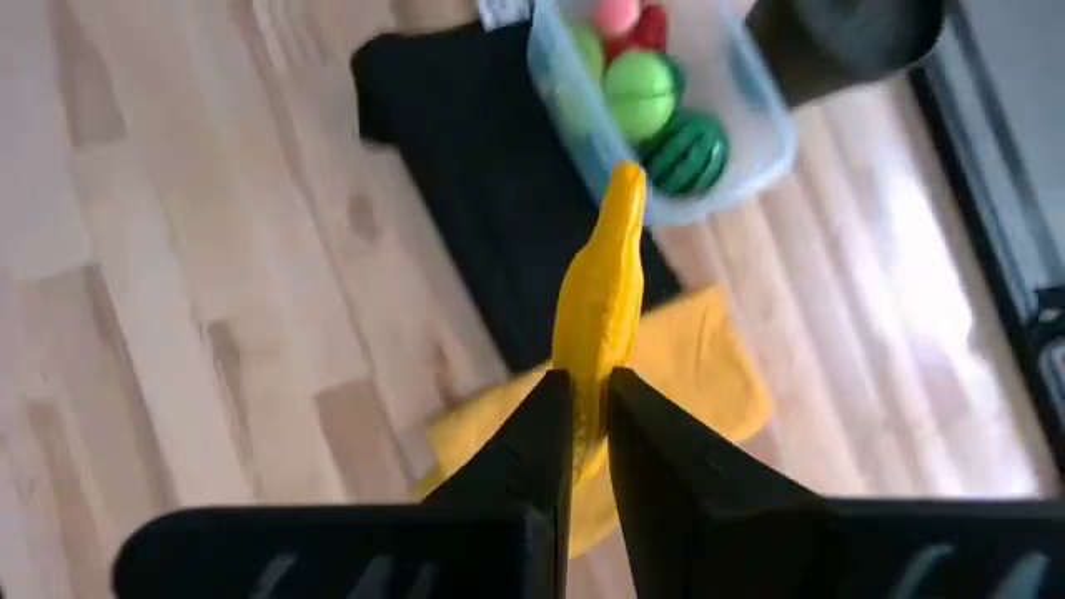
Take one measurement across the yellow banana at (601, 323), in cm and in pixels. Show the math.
Physical span ≈ 1.7 cm
Edges: (556, 316), (637, 329)
Span in pixels = √((637 - 556)² + (329 - 316)²) = 82 px
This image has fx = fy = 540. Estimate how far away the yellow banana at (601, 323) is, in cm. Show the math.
Depth = focal length · physical span / span in pixels = 540 · 1.7 / 82 = 11.2 cm
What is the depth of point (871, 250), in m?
0.445
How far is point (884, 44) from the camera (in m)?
0.363
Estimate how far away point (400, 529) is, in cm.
3.5
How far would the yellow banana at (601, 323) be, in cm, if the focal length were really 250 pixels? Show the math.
Depth = focal length · physical span / span in pixels = 250 · 1.7 / 82 = 5.2 cm
